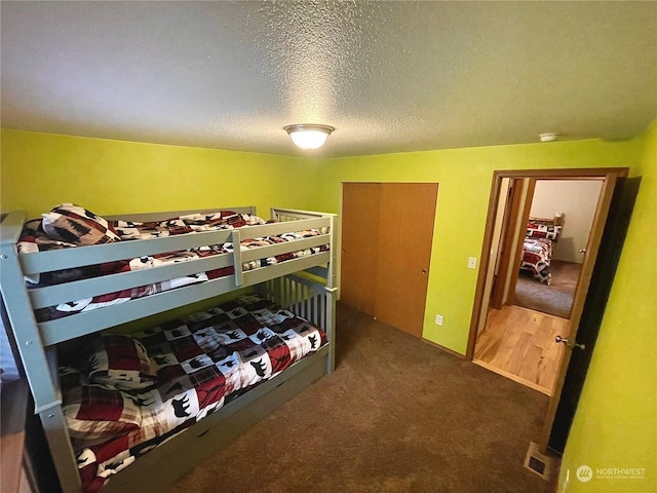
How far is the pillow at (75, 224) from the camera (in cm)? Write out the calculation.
Edges: (41, 219), (119, 237)
Real size ≈ 38.9 cm
Apparent size = √((119 - 41)² + (237 - 219)²) = 80 px
Focal length ≈ 270 px
Distance = focal length · real size / apparent size = 270 · 38.9 / 80 = 131.3 cm
